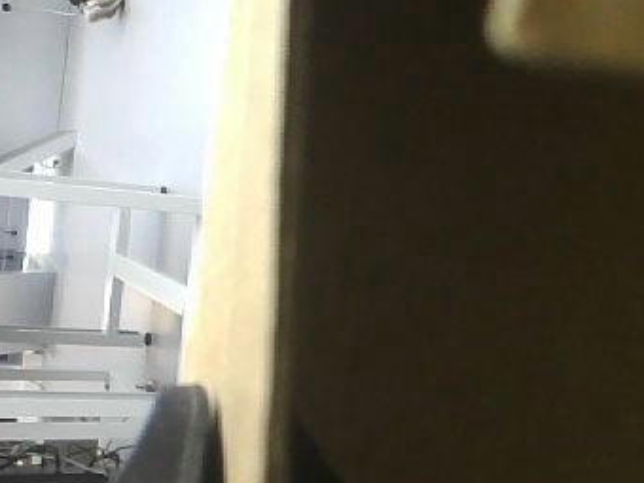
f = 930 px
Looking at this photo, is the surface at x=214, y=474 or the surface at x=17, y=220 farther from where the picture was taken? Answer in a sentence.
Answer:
As for the surface at x=214, y=474 and the surface at x=17, y=220, the farther away is the surface at x=17, y=220.
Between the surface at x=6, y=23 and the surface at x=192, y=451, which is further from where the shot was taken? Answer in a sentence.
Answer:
Measured from the camera, the farther of the surface at x=192, y=451 and the surface at x=6, y=23 is the surface at x=6, y=23.
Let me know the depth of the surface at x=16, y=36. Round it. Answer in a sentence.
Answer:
The surface at x=16, y=36 sits 3.4 metres from the camera.
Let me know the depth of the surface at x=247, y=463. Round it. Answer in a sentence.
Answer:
From the viewpoint of this photo, the surface at x=247, y=463 is 0.1 metres away.
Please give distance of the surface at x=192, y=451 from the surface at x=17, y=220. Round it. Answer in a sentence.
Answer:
The surface at x=192, y=451 and the surface at x=17, y=220 sit about 3.8 metres from each other.
